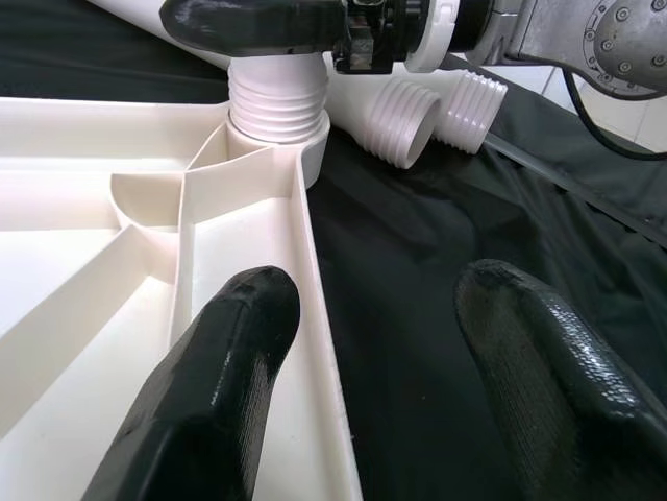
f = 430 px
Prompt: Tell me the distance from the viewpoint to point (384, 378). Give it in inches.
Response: Around 7.5 inches.

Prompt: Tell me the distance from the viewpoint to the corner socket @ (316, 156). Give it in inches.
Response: Around 9.9 inches.

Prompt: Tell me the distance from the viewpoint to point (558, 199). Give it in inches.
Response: Around 12.5 inches.

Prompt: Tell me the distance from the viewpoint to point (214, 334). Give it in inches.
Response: Around 2.7 inches.

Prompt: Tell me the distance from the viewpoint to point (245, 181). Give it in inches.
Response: Around 9.1 inches.

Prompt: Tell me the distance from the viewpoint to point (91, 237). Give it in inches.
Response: Around 8.2 inches.

